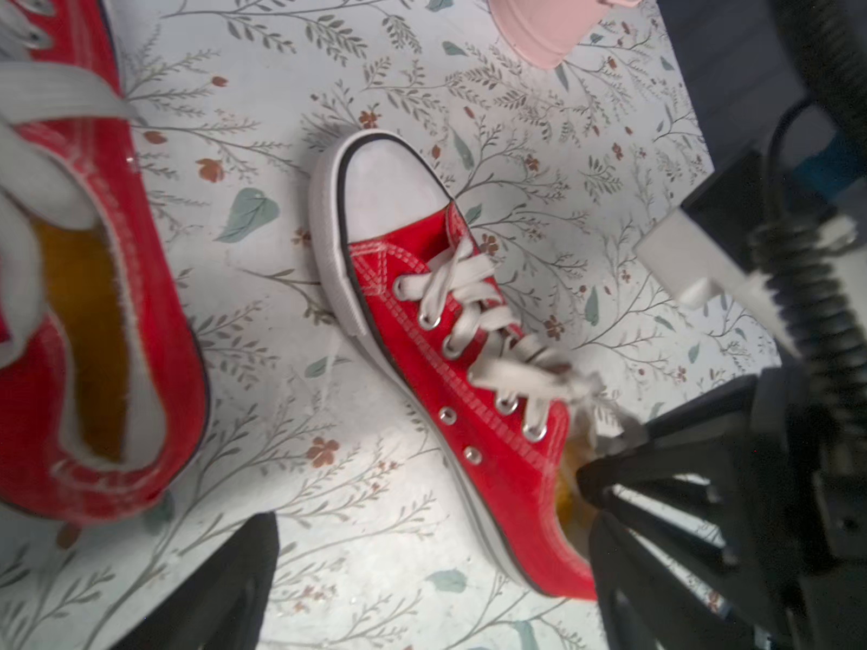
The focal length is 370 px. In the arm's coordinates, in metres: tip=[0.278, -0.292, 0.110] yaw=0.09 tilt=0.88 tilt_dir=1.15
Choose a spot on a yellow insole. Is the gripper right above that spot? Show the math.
Yellow insole: at (77, 255)
Going straight down, the gripper lands at: (328, 487)
Gap right in the picture ≈ -0.093 m
Gap up in the picture ≈ 0.071 m
Picture right, in the arm's axes = (cos(yaw), sin(yaw)) = (cos(0.09), sin(0.09)) = (0.996, 0.090)
Picture up, in the arm's axes = (-sin(yaw), cos(yaw)) = (-0.090, 0.996)
Move = gap right · picture right + gap up · picture up = -0.093 · (0.996, 0.090) + 0.071 · (-0.090, 0.996) = (-0.099, 0.062) m
New position = tip + move = (0.278, -0.292) + (-0.099, 0.062) = (0.179, -0.230) m
Length of the move = √((-0.099)² + 0.062²) = 0.117 m
Lined up (within 0.02 m)? 0.117 ≥ 0.02, so no
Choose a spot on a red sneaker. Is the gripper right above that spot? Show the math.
Red sneaker: at (55, 362)
Going straight down, the gripper lands at: (328, 487)
Gap right in the picture ≈ -0.094 m
Gap up in the picture ≈ 0.042 m
Picture right, in the arm's axes = (cos(yaw), sin(yaw)) = (cos(0.09), sin(0.09)) = (0.996, 0.090)
Picture up, in the arm's axes = (-sin(yaw), cos(yaw)) = (-0.090, 0.996)
Move = gap right · picture right + gap up · picture up = -0.094 · (0.996, 0.090) + 0.042 · (-0.090, 0.996) = (-0.097, 0.033) m
New position = tip + move = (0.278, -0.292) + (-0.097, 0.033) = (0.181, -0.259) m
Length of the move = √((-0.097)² + 0.033²) = 0.102 m
Lined up (within 0.02 m)? 0.102 ≥ 0.02, so no
